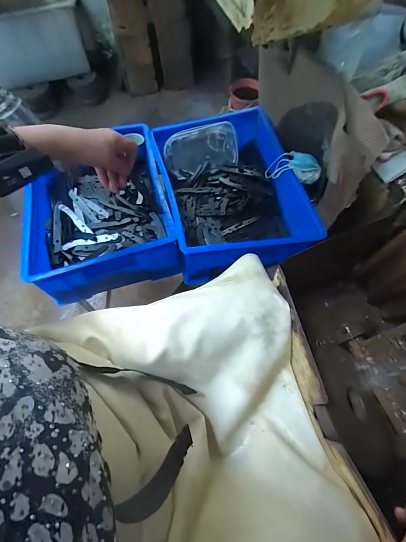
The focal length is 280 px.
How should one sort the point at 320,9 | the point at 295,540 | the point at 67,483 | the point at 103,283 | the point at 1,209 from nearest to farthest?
the point at 67,483
the point at 295,540
the point at 320,9
the point at 103,283
the point at 1,209

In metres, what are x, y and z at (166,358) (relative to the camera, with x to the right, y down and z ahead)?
(-0.050, 0.121, 0.384)

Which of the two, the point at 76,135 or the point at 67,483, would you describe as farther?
the point at 76,135

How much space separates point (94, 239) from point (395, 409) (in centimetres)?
67.3

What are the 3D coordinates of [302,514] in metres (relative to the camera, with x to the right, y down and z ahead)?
(0.118, 0.289, 0.316)

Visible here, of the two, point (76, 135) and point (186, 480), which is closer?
point (186, 480)

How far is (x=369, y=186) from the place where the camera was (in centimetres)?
51.7

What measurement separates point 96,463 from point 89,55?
2.228 metres

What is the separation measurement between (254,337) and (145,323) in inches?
6.19

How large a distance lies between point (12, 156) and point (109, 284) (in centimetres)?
32.6

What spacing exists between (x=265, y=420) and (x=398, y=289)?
34.0 cm

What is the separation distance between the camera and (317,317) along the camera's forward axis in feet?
2.010

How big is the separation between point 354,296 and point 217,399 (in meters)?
0.397

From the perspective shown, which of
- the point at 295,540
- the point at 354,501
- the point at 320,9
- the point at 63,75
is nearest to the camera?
the point at 295,540

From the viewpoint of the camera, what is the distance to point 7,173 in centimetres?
34.4

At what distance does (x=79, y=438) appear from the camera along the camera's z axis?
0.585 feet

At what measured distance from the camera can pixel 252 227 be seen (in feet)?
2.364

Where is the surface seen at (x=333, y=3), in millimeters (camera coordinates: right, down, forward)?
(176, -356, 393)

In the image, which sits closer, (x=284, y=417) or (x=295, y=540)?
(x=295, y=540)

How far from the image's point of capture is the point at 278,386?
1.480ft

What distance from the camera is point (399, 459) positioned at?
0.441 metres

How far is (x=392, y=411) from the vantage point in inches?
18.37

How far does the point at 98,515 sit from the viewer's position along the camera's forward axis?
0.164 m
